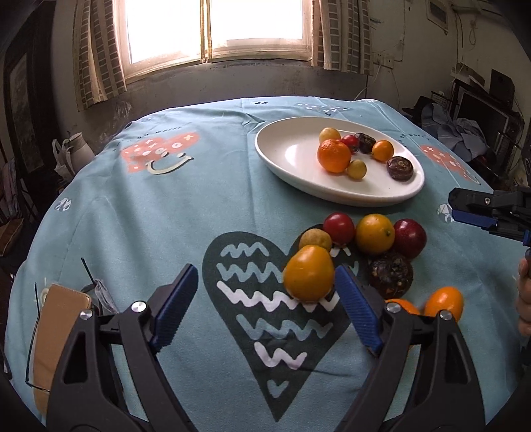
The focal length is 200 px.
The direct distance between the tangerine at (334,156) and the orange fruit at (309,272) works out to 6.5 in.
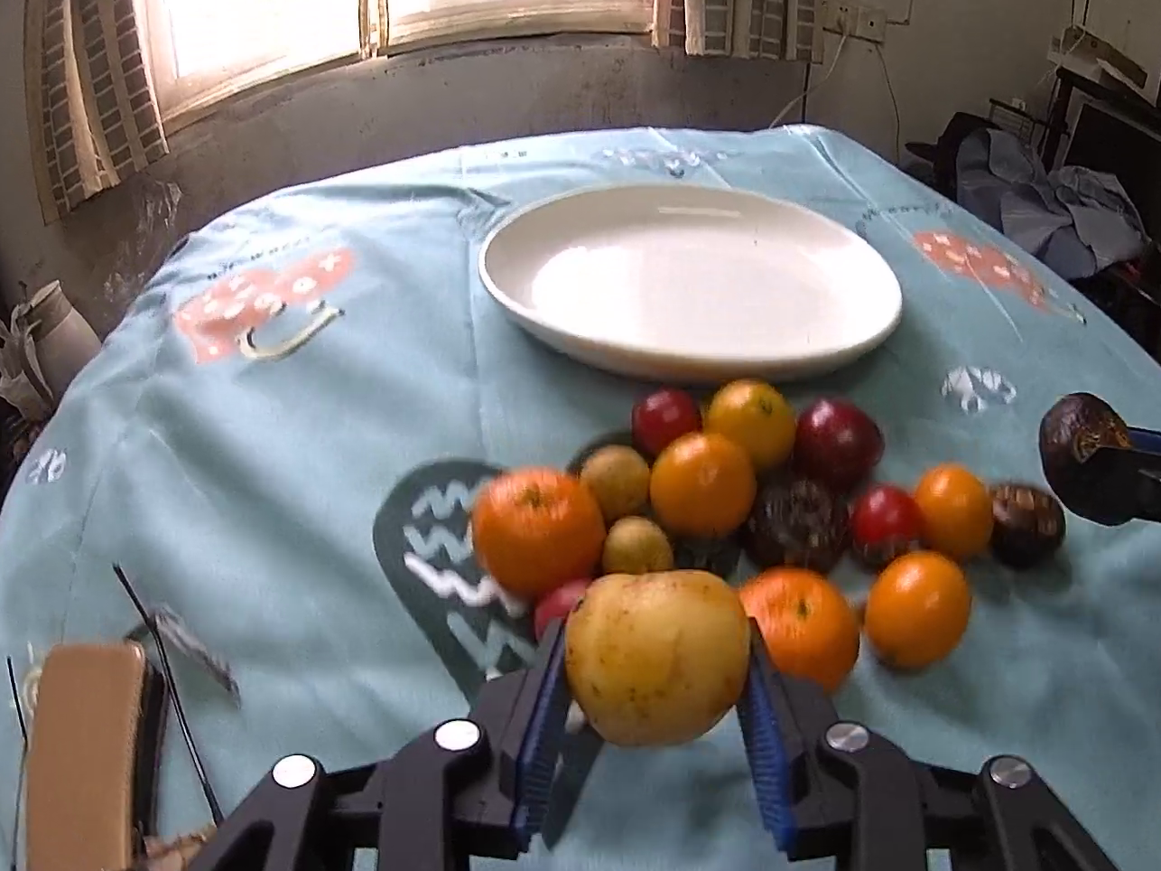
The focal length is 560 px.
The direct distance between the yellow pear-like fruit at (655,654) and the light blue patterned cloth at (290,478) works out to 8.2 in.
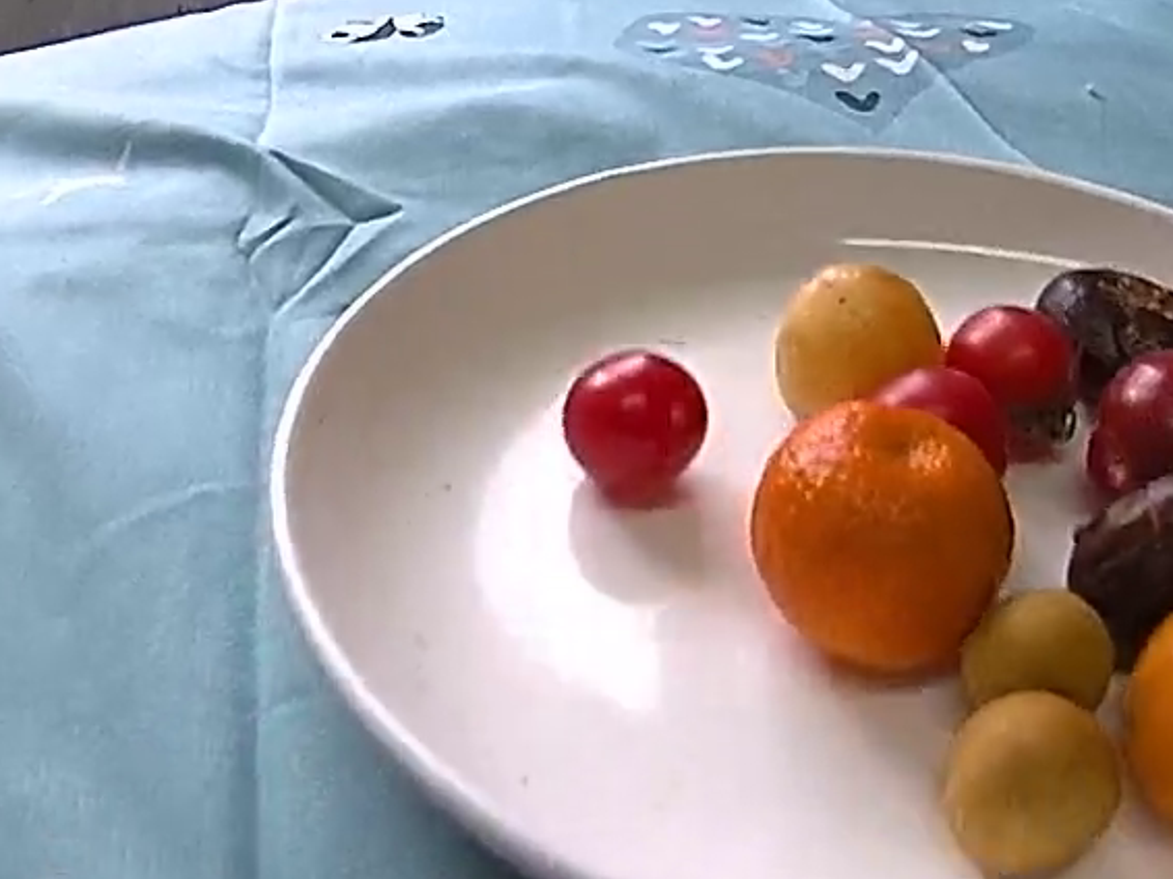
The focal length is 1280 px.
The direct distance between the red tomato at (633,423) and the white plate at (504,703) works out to 2.6 in.
